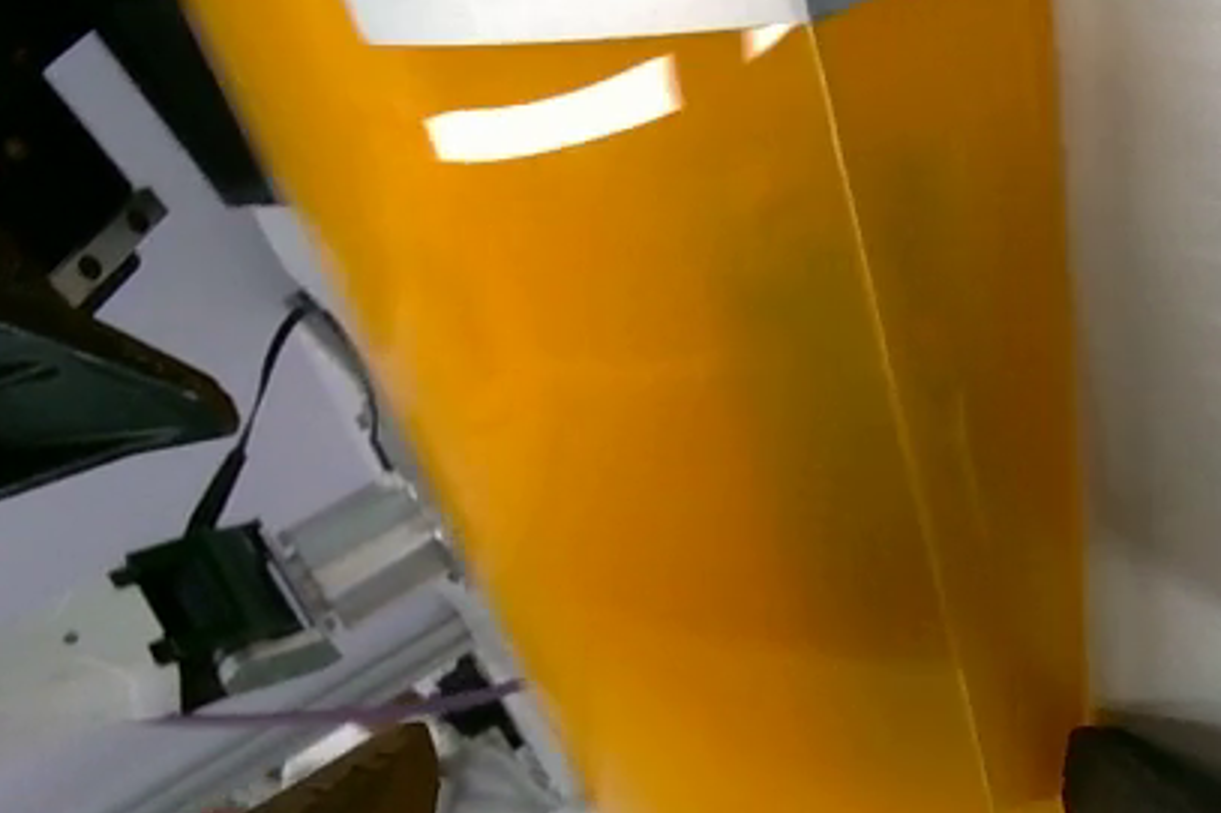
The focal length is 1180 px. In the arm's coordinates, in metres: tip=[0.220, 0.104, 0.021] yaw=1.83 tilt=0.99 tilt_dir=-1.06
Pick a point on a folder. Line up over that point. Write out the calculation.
Folder: pixel (724, 529)
Where the gripper would land: (801, 722)
Offset right in the image ≈ -0.018 m
Offset up in the image ≈ 0.023 m
Image right, in the arm's axes = (cos(yaw), sin(yaw)) = (cos(1.83), sin(1.83)) = (-0.256, 0.967)
Image up, in the arm's axes = (-sin(yaw), cos(yaw)) = (-0.967, -0.256)
Move = offset right · image right + offset up · image up = -0.018 · (-0.256, 0.967) + 0.023 · (-0.967, -0.256) = (-0.018, -0.023) m
Goal = tip + move = (0.220, 0.104) + (-0.018, -0.023) = (0.202, 0.081) m
Distance to move = √((-0.018)² + (-0.023)²) = 0.029 m
Already lined up (within 0.02 m)? 0.029 ≥ 0.02, so no
